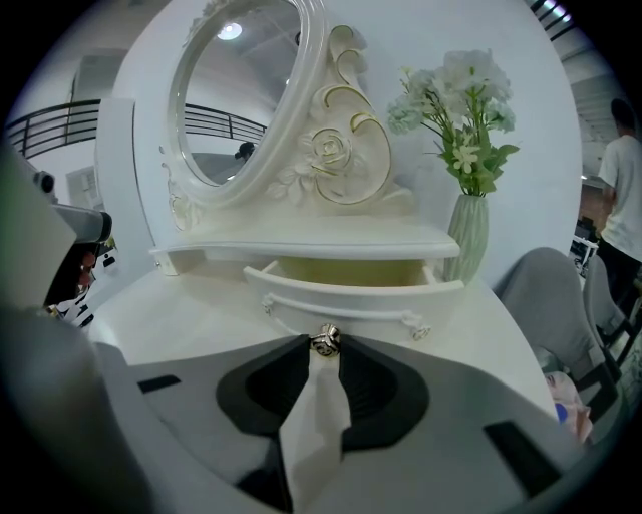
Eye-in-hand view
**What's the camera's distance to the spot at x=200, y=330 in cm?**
16.3 centimeters

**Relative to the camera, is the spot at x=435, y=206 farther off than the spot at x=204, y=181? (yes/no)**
no

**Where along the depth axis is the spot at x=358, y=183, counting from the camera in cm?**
20.1 centimeters

